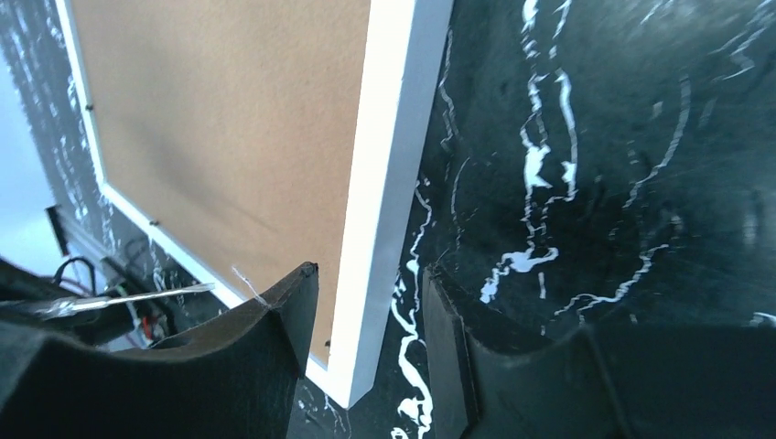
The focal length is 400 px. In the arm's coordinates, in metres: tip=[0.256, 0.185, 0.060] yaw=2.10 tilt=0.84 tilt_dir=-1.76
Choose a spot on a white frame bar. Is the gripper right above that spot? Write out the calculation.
White frame bar: pixel (408, 22)
Spot straight below the gripper: (436, 233)
Offset right in the picture: about 0.003 m
Offset up in the picture: about 0.085 m
Picture right, in the arm's axes = (cos(yaw), sin(yaw)) = (cos(2.10), sin(2.10)) = (-0.505, 0.863)
Picture up, in the arm's axes = (-sin(yaw), cos(yaw)) = (-0.863, -0.505)
Move = offset right * picture right + offset up * picture up = 0.003 * (-0.505, 0.863) + 0.085 * (-0.863, -0.505) = (-0.075, -0.040) m
New position = tip + move = (0.256, 0.185) + (-0.075, -0.040) = (0.181, 0.145) m
Length of the move = sqrt((-0.075)^2 + (-0.040)^2) = 0.085 m
Lined up (within 0.02 m)? 0.085 >= 0.02, so no
